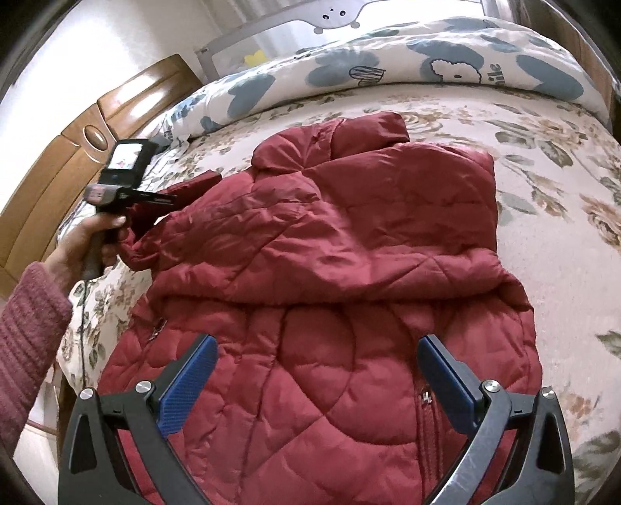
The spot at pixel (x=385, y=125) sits 29 cm from the camera.
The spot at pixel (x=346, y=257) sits 19 cm from the camera.
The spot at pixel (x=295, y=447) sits 13 cm from the camera.
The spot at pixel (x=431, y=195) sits 20 cm from the camera.
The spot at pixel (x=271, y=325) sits 20 cm from the camera.
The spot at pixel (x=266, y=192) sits 25 cm from the camera.
